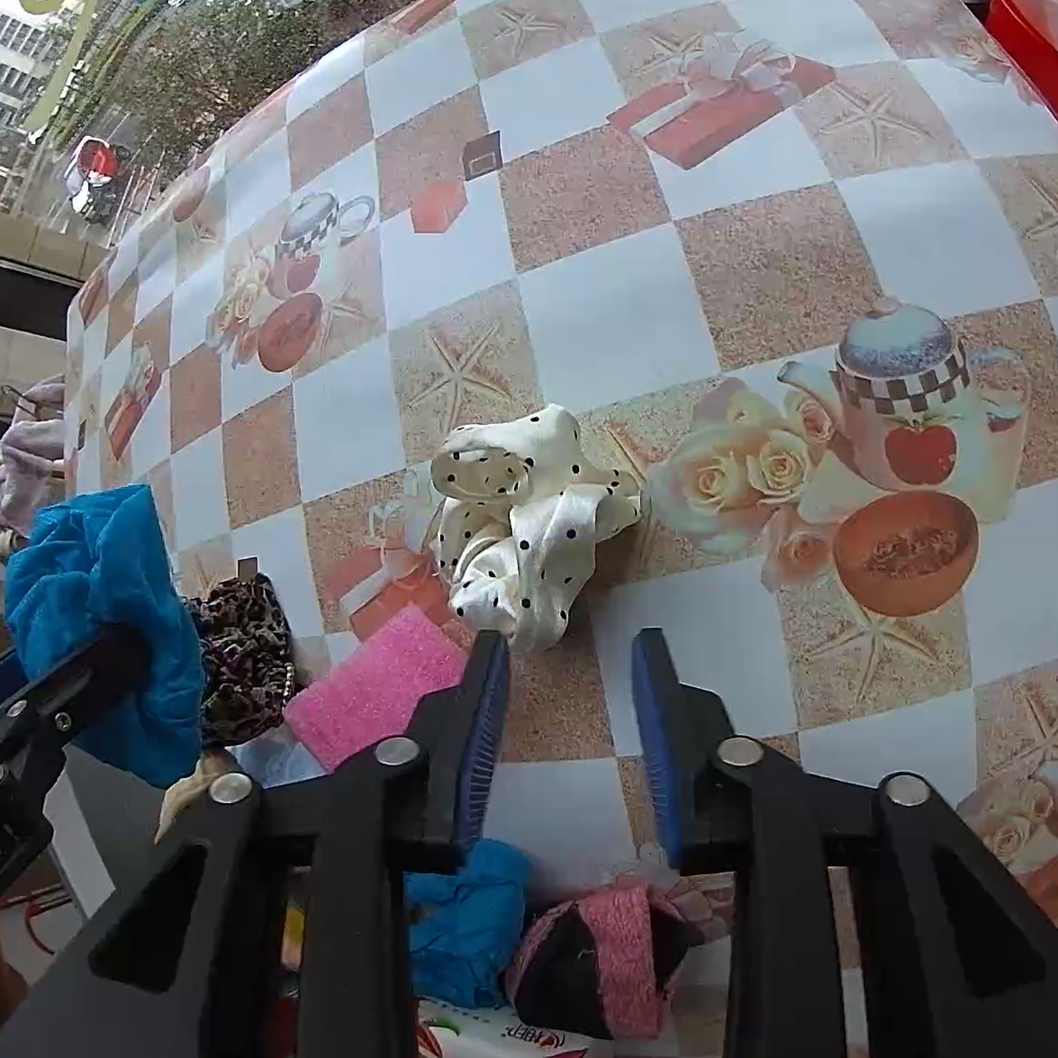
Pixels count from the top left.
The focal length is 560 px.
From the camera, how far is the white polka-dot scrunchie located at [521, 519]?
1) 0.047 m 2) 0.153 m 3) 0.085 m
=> 2)
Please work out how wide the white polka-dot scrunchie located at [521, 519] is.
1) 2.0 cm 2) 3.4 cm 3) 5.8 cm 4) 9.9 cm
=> 3)
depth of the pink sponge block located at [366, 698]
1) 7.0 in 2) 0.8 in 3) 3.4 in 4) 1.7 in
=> 1)
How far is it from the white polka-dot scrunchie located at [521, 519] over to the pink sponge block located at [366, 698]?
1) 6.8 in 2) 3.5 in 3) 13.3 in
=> 2)
